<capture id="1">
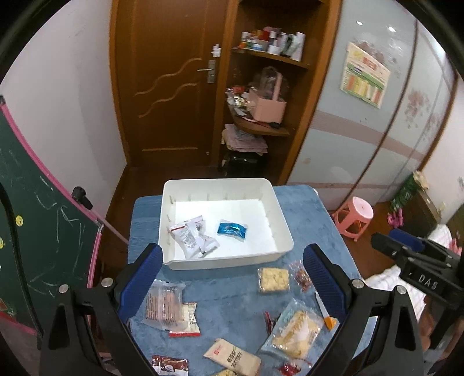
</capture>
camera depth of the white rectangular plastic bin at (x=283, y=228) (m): 0.451
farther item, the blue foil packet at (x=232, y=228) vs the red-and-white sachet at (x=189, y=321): blue foil packet
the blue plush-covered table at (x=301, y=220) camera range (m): 0.564
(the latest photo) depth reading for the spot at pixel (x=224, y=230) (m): 0.491
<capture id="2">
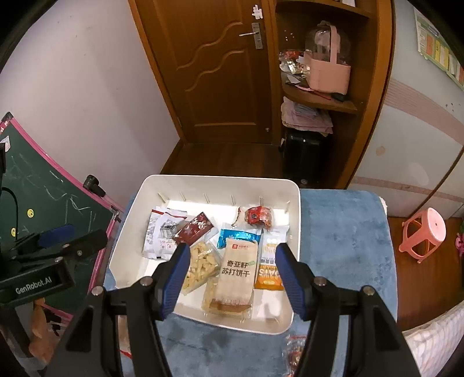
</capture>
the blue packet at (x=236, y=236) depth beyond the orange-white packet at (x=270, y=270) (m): 0.042
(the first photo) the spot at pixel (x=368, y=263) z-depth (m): 1.187
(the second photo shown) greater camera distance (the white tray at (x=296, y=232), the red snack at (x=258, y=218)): red snack
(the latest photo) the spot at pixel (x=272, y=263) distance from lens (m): 0.288
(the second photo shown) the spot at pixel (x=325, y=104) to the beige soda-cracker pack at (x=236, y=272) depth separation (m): 0.270
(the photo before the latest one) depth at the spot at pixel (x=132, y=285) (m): 0.070
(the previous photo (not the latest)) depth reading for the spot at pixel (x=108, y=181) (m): 1.155
